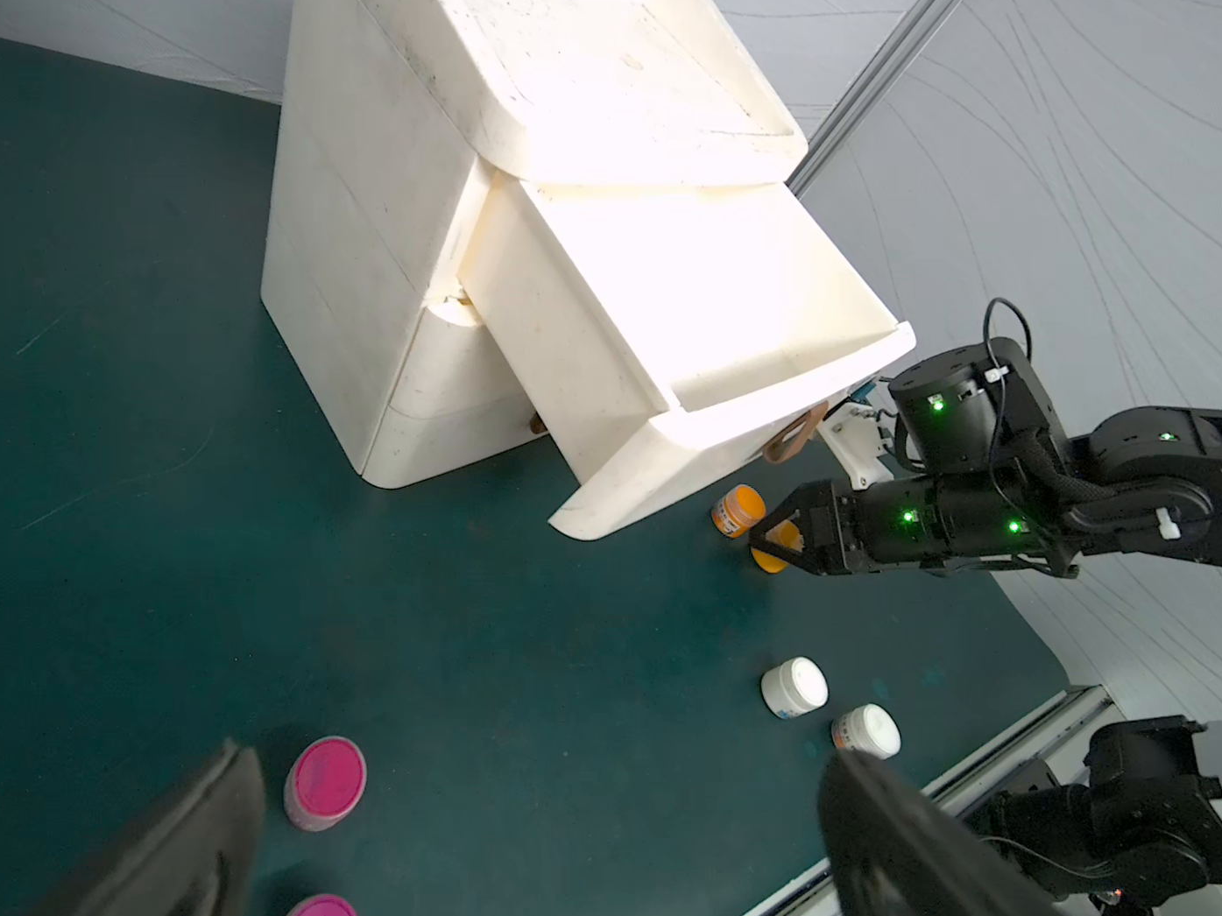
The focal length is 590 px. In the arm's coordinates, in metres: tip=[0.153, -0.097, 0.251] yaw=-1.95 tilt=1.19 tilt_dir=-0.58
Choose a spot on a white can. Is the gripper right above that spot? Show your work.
White can: at (863, 731)
Spot straight below the gripper: (322, 889)
Offset right in the image ≈ 0.357 m
Offset up in the image ≈ 0.095 m
Image right, in the arm's axes = (cos(yaw), sin(yaw)) = (cos(-1.95), sin(-1.95)) = (-0.370, -0.929)
Image up, in the arm's axes = (-sin(yaw), cos(yaw)) = (0.929, -0.370)
Move = offset right × image right + offset up × image up = 0.357 × (-0.370, -0.929) + 0.095 × (0.929, -0.370) = (-0.044, -0.367) m
Target = tip + move = (0.153, -0.097) + (-0.044, -0.367) = (0.109, -0.464) m
Distance to move = √((-0.044)² + (-0.367)²) = 0.370 m
Lined up (within 0.02 m)? 0.370 ≥ 0.02, so no
